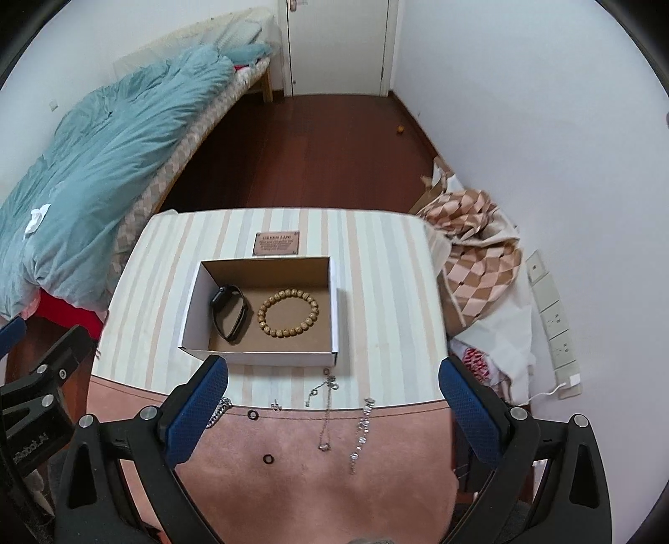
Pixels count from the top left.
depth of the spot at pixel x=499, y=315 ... 64.7 centimeters
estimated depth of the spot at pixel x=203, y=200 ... 111.5 centimeters
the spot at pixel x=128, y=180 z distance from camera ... 41.0 centimeters
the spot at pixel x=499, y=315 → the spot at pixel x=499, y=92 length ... 79.1 centimeters
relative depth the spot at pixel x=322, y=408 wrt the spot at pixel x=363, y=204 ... -81.2 centimeters
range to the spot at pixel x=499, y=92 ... 58.0 centimeters
